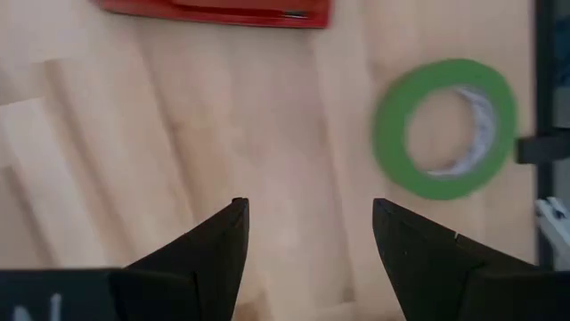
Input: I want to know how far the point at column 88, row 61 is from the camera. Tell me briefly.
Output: I'd estimate 235 millimetres.
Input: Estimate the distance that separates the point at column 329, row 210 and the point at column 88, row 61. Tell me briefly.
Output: Close to 246 millimetres.
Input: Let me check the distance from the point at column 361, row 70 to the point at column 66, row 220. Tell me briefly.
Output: That's roughly 300 millimetres.
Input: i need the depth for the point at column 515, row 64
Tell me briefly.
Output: Maybe 261 millimetres.
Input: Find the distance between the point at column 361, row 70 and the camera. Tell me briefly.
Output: Roughly 252 millimetres.
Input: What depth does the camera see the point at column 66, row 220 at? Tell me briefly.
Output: The point at column 66, row 220 sits about 262 millimetres away.
